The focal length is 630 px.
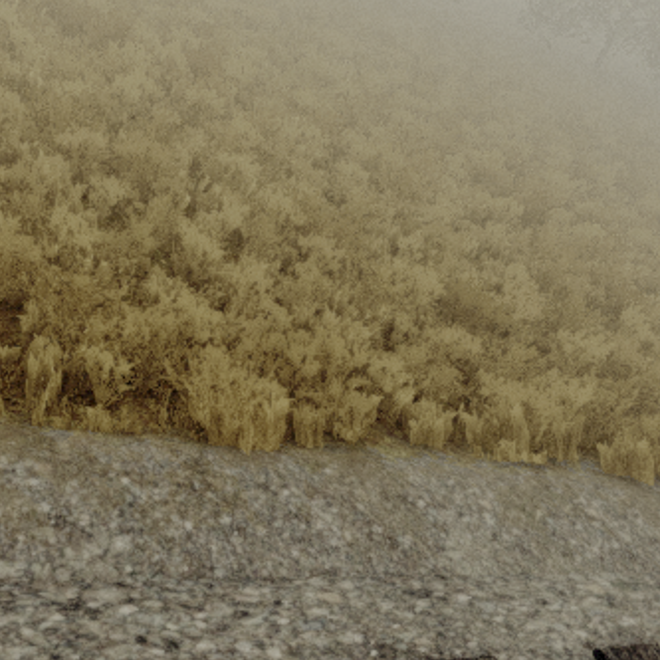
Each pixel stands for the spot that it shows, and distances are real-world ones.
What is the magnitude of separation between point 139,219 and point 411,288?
299 centimetres

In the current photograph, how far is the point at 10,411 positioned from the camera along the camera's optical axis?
3.86 metres

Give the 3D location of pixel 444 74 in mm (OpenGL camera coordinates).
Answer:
(3020, 7195, -19652)

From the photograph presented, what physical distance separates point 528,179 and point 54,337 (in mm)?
11271

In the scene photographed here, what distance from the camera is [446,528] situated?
13.9 feet

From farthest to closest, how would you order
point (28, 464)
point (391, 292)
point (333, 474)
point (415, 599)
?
point (391, 292)
point (333, 474)
point (415, 599)
point (28, 464)

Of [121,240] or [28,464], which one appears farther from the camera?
[121,240]

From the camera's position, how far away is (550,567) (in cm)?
437

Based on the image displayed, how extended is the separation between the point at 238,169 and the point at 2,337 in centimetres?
419

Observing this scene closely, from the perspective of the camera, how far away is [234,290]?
20.0 ft

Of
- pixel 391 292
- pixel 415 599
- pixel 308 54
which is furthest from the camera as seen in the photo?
pixel 308 54

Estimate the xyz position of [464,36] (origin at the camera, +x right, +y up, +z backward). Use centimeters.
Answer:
(507, 1175, -2822)

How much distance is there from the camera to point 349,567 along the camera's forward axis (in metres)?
3.60

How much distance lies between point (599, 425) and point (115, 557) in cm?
534

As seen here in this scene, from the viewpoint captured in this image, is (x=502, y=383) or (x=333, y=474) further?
(x=502, y=383)

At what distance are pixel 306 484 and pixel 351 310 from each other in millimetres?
2997

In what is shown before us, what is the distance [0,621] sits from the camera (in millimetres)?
2354

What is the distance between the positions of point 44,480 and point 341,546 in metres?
1.74

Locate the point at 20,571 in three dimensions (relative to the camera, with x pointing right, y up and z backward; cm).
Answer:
(-143, -112, -266)

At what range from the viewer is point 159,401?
15.3ft

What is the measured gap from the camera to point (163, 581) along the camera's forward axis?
116 inches

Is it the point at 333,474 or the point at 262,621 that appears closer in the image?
the point at 262,621

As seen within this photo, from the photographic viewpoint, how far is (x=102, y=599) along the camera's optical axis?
8.80ft
